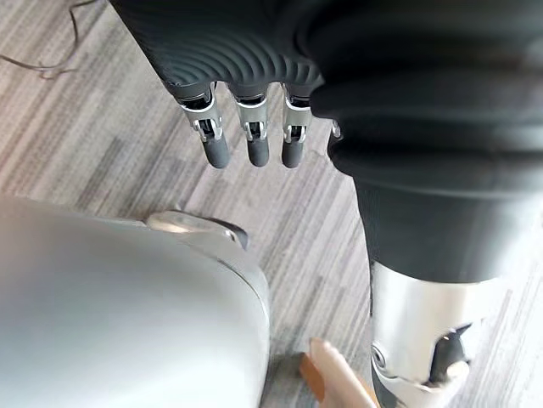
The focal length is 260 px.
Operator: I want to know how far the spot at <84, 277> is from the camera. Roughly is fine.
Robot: 4in.
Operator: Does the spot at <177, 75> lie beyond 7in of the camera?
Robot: No.
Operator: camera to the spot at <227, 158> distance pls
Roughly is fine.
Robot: 7in.
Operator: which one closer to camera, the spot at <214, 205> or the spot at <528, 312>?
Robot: The spot at <214, 205>.
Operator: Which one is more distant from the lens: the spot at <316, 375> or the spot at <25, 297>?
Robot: The spot at <316, 375>.
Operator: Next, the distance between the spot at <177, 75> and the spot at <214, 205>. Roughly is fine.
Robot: 20in.
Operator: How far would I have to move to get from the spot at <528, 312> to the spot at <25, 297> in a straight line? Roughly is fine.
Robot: 45in.
